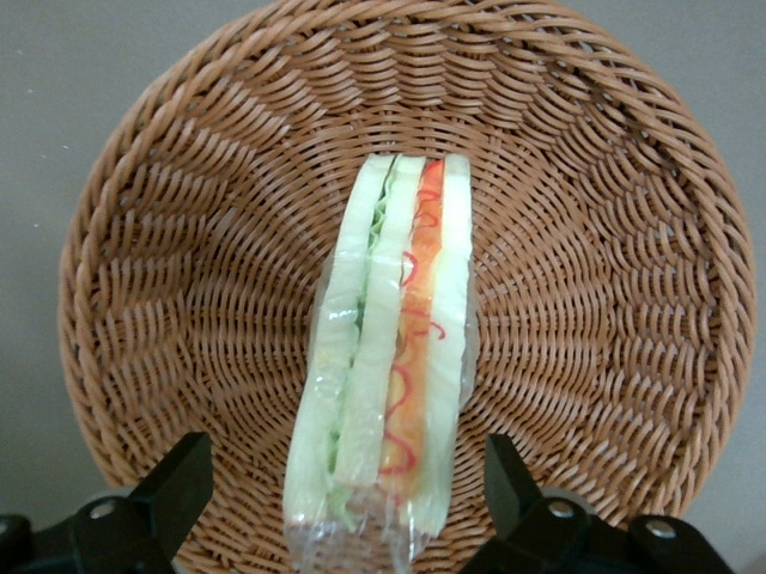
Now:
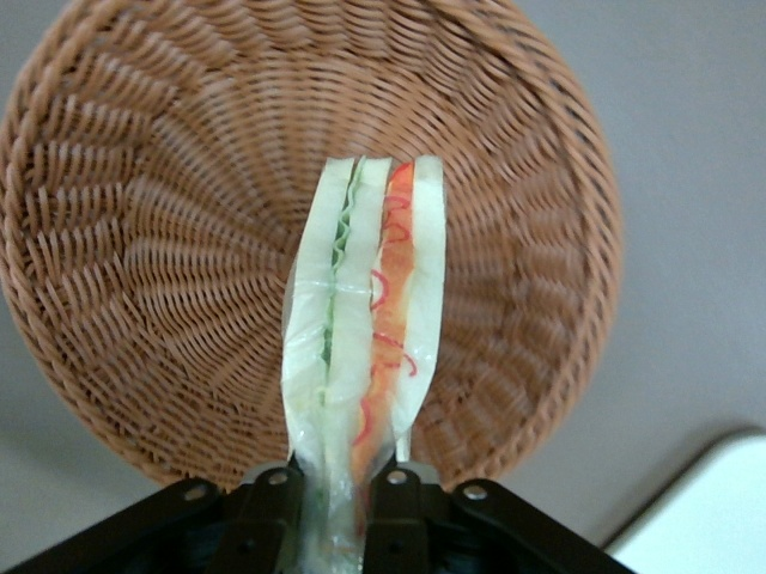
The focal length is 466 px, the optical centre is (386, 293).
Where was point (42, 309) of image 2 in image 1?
[97, 344]
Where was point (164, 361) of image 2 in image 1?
[207, 416]
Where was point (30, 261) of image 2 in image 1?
[97, 289]
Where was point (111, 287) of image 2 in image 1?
[169, 327]
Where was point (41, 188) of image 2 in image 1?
[130, 211]
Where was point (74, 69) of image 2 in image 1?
[205, 93]
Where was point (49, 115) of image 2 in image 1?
[165, 135]
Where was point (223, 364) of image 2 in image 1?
[269, 429]
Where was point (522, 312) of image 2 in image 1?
[616, 409]
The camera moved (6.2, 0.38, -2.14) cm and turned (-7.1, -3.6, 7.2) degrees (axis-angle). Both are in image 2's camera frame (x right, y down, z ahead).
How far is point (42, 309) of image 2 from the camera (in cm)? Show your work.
In image 1: (97, 344)
Lens distortion: small
Without the rotation = (97, 344) rotated by (7.1, 3.6, -7.2) degrees = (143, 318)
Parallax in x = 143 - 42 = 101 px
Pixels from centre = 143 - 386 = -243 px
Depth = (focal length · move right - pixels from centre · move ahead) / parallax = (466 · 6.2 - (-243) · (-2.14)) / 101 = (2889.2 - 520.02) / 101 = 2369.18 / 101 = 23.5 cm
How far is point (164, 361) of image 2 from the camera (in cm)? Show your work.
In image 1: (207, 416)
Lens distortion: small
Without the rotation = (207, 416) rotated by (7.1, 3.6, -7.2) degrees = (256, 373)
Parallax in x = 256 - 164 = 92 px
Pixels from centre = 256 - 386 = -130 px
Depth = (focal length · move right - pixels from centre · move ahead) / parallax = (466 · 6.2 - (-130) · (-2.14)) / 92 = (2889.2 - 278.2) / 92 = 2611 / 92 = 28.4 cm
